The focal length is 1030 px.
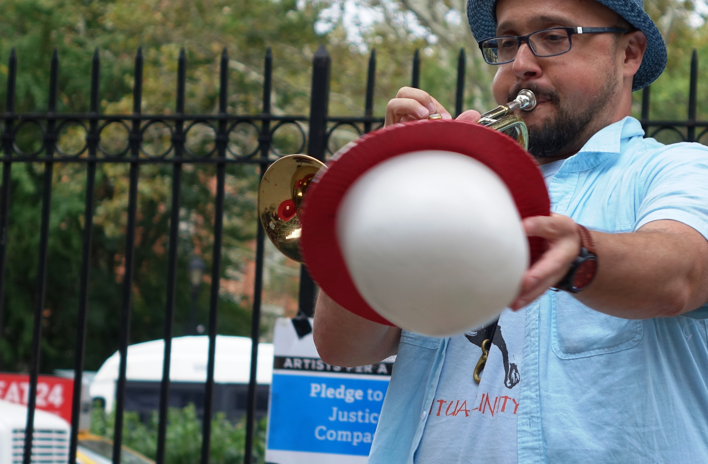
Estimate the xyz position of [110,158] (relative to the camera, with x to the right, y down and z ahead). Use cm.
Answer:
(-94, -29, 402)

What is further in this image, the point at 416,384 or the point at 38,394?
the point at 38,394

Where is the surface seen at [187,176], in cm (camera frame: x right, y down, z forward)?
(-252, -84, 1578)

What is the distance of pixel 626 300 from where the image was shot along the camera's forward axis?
121 cm

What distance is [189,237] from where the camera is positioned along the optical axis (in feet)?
63.4

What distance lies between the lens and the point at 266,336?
24.6m

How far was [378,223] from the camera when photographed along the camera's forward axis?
1.07m

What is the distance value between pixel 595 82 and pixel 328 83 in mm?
2343

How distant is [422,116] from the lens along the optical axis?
1594mm

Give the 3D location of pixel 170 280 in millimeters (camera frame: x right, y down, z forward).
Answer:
(-704, 186, 4008)

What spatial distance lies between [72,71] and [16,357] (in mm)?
5592

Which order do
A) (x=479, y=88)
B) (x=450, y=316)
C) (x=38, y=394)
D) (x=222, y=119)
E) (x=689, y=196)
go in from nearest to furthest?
(x=450, y=316) < (x=689, y=196) < (x=222, y=119) < (x=38, y=394) < (x=479, y=88)

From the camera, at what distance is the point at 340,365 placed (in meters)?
1.78

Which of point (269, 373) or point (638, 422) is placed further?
point (269, 373)

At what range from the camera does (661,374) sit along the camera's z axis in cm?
148

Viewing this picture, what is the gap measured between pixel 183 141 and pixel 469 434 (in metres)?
2.71

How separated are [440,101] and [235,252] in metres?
7.92

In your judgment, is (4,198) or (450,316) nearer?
(450,316)

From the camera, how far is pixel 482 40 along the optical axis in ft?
6.46

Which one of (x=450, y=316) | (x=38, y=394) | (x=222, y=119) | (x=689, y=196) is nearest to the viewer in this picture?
(x=450, y=316)

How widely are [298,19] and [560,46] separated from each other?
1478 centimetres

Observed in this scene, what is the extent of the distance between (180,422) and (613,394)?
9.56 meters

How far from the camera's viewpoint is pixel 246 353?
12.1m
